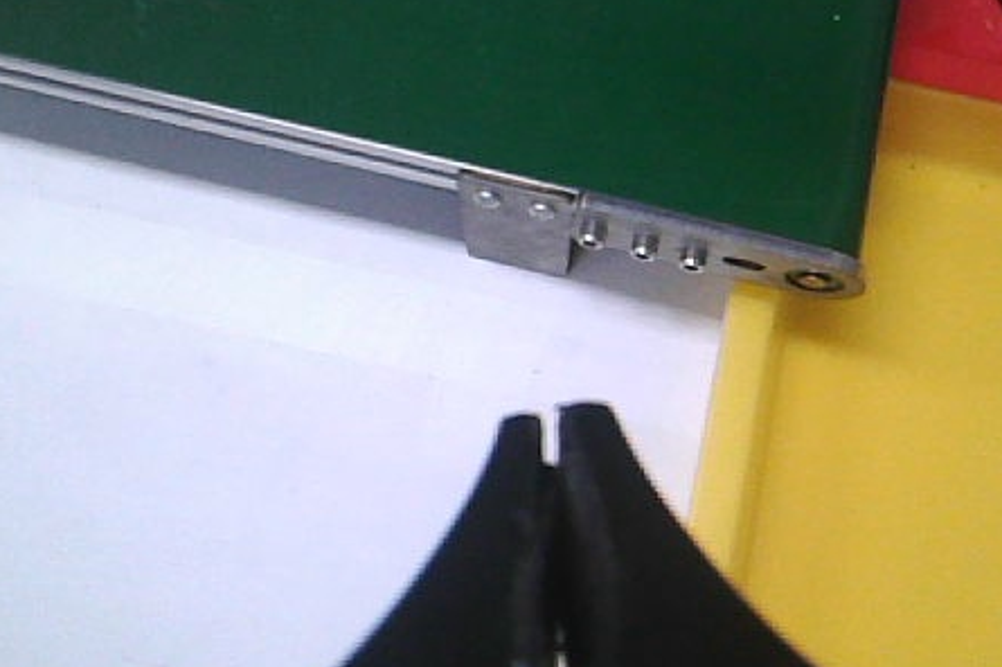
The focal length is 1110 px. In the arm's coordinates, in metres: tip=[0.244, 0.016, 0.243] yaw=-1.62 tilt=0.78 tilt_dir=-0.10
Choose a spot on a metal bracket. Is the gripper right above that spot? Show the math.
Metal bracket: pixel (516, 221)
Going straight down, the gripper lands at: (539, 623)
Offset right in the picture ≈ -0.007 m
Offset up in the picture ≈ 0.105 m
Picture right, in the arm's axes = (cos(yaw), sin(yaw)) = (cos(-1.62), sin(-1.62)) = (-0.049, -0.999)
Picture up, in the arm's axes = (-sin(yaw), cos(yaw)) = (0.999, -0.049)
Move = offset right × picture right + offset up × picture up = -0.007 × (-0.049, -0.999) + 0.105 × (0.999, -0.049) = (0.105, 0.002) m
Target = tip + move = (0.244, 0.016) + (0.105, 0.002) = (0.349, 0.018) m
Distance to move = √(0.105² + 0.002²) = 0.105 m
Lined up (within 0.02 m)? 0.105 ≥ 0.02, so no
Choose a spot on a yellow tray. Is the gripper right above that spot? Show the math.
Yellow tray: pixel (987, 478)
Going straight down, the gripper lands at: (539, 623)
Offset right in the picture ≈ 0.135 m
Offset up in the picture ≈ 0.040 m
Picture right, in the arm's axes = (cos(yaw), sin(yaw)) = (cos(-1.62), sin(-1.62)) = (-0.049, -0.999)
Picture up, in the arm's axes = (-sin(yaw), cos(yaw)) = (0.999, -0.049)
Move = offset right × picture right + offset up × picture up = 0.135 × (-0.049, -0.999) + 0.040 × (0.999, -0.049) = (0.033, -0.137) m
Target = tip + move = (0.244, 0.016) + (0.033, -0.137) = (0.277, -0.121) m
Distance to move = √(0.033² + (-0.137)²) = 0.141 m
Lined up (within 0.02 m)? 0.141 ≥ 0.02, so no
